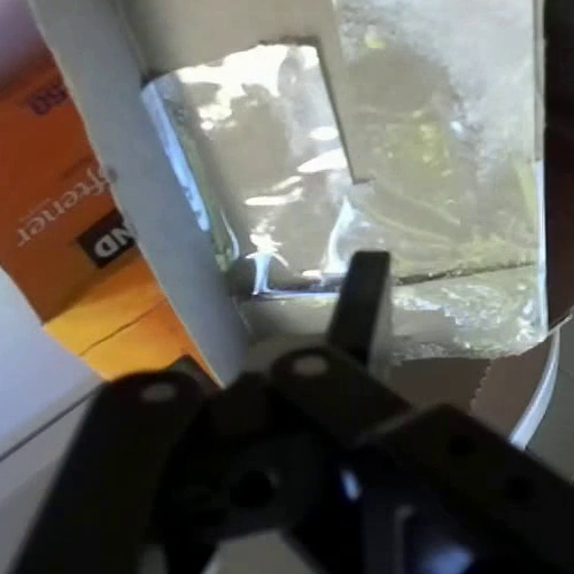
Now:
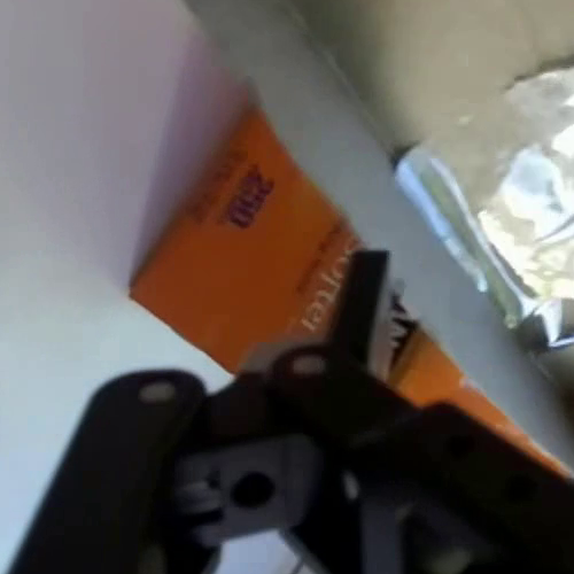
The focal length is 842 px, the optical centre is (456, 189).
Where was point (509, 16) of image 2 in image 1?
out of view
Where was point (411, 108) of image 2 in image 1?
[168, 40]
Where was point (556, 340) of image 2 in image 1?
[260, 290]
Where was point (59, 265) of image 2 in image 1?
out of view
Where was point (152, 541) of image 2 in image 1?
on the gripper
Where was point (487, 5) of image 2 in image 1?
out of view
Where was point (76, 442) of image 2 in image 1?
on the gripper
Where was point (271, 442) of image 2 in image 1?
on the gripper
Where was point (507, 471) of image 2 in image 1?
on the gripper
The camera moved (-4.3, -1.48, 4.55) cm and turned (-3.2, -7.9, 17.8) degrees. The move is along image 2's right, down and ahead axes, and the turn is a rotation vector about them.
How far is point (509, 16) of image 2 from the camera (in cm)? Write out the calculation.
In image 1: out of view, so can't triangulate
Estimated depth ≈ 15.7 cm
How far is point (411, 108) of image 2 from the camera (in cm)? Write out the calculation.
In image 1: (168, 40)
Lens distortion: small
With the camera's turn undone = (168, 40) rotated by (3.2, 7.9, -17.8) degrees = (252, 74)
Shift in x = 252 − 411 = -159 px
Pixels from centre = 252 − 456 = -204 px
Depth = (focal length × move right − pixels from centre × move ahead) ÷ shift = (842 × (-4.3) − (-204) × 4.55) ÷ (-159) = (-3620.6 − (-928.2)) ÷ (-159) = -2692.4 ÷ (-159) = 16.9 cm
